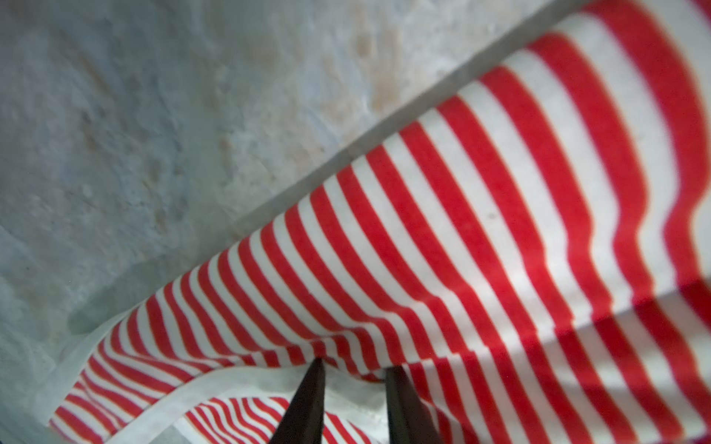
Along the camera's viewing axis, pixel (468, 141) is 5.4 cm out.
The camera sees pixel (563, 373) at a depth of 6.7 cm.
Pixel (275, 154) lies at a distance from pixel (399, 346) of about 6.7 cm.
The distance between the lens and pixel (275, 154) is 7.3 cm.
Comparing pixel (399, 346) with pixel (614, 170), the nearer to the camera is pixel (614, 170).
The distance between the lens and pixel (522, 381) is 7.1 cm.
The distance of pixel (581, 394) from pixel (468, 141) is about 7.0 cm.
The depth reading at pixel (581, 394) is 6.6 cm.
